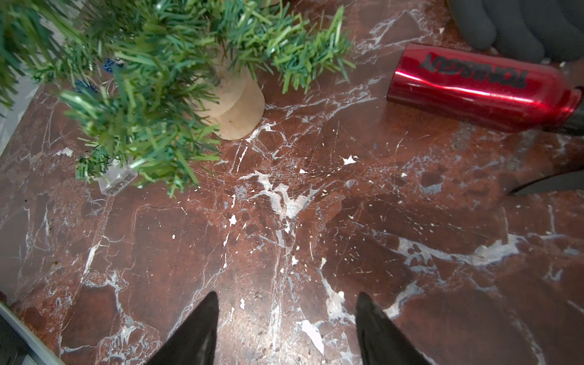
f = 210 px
the glove offset left or right: 20 centimetres to the right
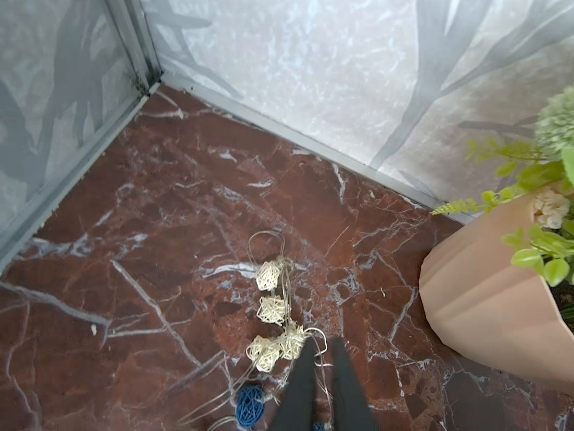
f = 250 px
the blue ball at column 250, row 401 offset left or right: 7 centimetres to the left
